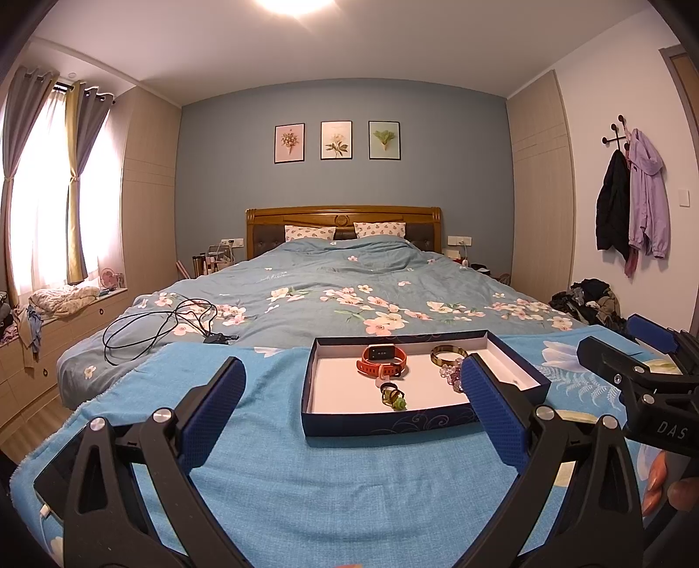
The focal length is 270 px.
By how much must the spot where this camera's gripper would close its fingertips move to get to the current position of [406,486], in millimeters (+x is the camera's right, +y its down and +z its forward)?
(46, 137, 44)

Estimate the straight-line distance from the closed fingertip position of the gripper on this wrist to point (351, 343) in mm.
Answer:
290

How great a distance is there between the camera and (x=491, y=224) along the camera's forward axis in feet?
7.886

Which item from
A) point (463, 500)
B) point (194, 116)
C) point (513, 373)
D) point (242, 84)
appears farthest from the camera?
point (194, 116)

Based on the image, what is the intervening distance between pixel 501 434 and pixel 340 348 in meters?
0.354

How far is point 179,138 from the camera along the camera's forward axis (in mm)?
2227

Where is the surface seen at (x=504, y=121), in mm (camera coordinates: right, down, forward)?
(1621, -1709, 2151)

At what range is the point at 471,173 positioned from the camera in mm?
2299

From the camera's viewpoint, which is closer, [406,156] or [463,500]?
[463,500]

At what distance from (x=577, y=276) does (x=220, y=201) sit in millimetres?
3247

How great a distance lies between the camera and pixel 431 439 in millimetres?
230

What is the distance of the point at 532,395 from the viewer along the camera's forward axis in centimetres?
24.5

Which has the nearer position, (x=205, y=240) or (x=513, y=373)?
(x=513, y=373)

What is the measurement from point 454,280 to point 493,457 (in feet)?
4.012

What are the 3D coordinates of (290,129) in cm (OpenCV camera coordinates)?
(-59.4, -146.2, 223.9)

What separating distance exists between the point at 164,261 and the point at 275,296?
7.029 feet

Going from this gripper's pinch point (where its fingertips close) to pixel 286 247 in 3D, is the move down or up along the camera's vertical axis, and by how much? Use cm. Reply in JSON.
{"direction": "up", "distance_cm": 30.5}

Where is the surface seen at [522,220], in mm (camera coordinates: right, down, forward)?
(1682, -601, 2232)

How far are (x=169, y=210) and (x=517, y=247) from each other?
11.970ft

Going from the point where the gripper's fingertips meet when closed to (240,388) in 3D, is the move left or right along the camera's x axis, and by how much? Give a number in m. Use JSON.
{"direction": "left", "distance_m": 0.048}

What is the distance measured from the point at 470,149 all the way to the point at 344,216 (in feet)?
4.704

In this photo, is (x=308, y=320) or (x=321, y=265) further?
(x=321, y=265)

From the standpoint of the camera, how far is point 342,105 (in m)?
2.183

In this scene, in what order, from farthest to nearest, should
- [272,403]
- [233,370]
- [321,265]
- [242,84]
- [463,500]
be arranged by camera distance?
[242,84] → [321,265] → [272,403] → [463,500] → [233,370]

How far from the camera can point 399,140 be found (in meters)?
2.255

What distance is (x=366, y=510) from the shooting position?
0.150 metres

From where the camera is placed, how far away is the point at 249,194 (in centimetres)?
237.7
